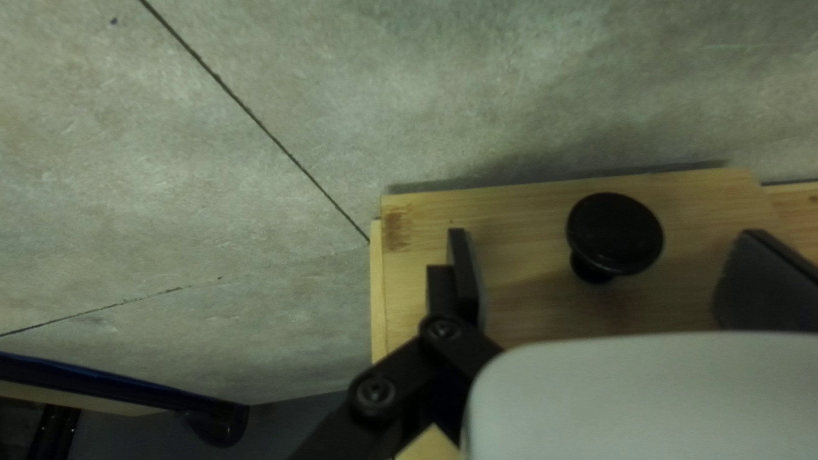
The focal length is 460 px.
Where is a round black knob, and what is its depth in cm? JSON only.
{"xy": [614, 229], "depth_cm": 15.3}
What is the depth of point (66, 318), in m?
0.297
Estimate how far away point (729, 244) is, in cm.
17.4
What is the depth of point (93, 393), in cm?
40.0
